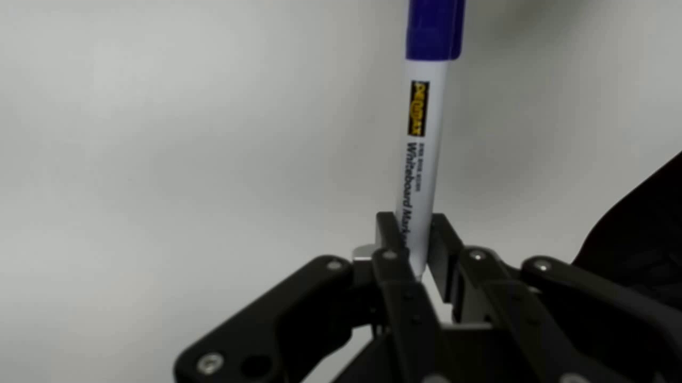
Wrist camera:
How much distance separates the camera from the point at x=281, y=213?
31 cm
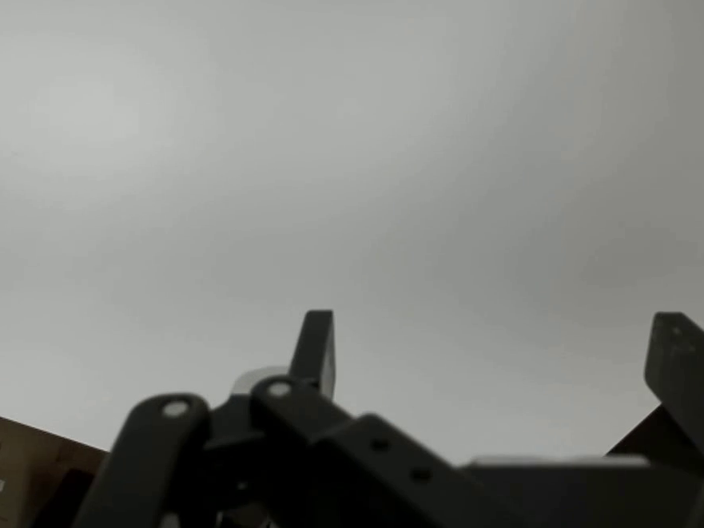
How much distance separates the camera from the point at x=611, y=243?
42 cm
